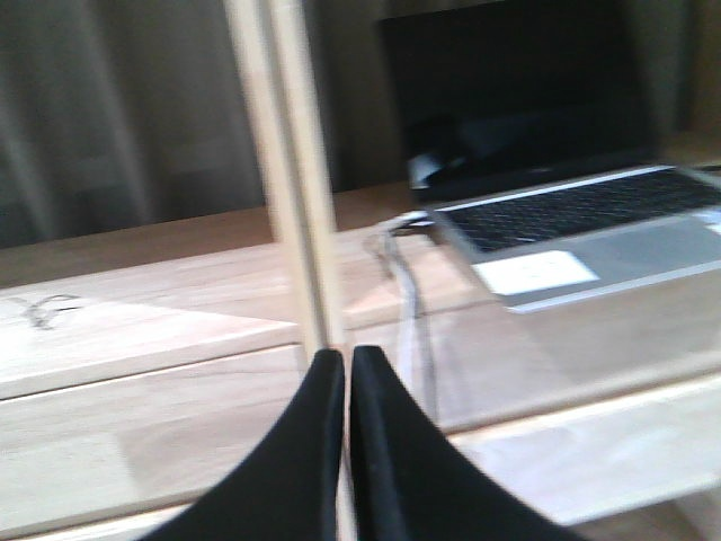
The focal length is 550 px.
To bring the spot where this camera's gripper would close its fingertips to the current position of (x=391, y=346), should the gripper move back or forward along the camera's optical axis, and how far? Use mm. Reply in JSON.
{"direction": "forward", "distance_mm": 331}

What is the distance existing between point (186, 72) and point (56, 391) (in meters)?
0.44

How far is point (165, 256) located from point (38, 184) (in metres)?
0.29

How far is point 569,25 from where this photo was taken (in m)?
0.66

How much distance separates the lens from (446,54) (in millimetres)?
642

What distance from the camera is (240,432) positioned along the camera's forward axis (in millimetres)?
462

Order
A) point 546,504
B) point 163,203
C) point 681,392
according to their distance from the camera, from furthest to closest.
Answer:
point 163,203, point 681,392, point 546,504

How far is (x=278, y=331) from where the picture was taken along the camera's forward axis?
43.6 centimetres

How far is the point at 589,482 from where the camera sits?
1.994 ft

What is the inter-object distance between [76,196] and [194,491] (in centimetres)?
46.0

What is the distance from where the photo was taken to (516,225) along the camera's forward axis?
0.50 meters

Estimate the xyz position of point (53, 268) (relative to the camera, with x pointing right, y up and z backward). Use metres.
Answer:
(-0.331, -0.024, -0.630)

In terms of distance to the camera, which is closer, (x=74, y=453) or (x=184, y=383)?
(x=184, y=383)

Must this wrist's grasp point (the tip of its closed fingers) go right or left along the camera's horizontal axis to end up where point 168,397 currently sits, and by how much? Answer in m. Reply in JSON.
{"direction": "left", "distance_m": 0.139}

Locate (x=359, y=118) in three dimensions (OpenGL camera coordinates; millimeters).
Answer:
(16, 178, -773)

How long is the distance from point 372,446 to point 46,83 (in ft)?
2.53

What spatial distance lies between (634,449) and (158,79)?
71.1 cm

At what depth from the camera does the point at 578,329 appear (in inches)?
20.82

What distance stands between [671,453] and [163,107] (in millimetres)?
735

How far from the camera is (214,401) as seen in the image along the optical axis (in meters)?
0.45

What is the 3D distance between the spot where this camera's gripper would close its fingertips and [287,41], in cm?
31.7

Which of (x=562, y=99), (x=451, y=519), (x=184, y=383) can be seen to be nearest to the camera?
(x=451, y=519)

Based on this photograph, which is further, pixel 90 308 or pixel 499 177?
pixel 499 177

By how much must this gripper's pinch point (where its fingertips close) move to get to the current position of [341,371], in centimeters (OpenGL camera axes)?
(-0.1, 1.3, 4.4)

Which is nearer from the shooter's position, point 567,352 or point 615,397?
point 567,352

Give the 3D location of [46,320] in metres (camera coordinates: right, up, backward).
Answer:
(-0.280, -0.068, -0.521)

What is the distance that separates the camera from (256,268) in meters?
0.53
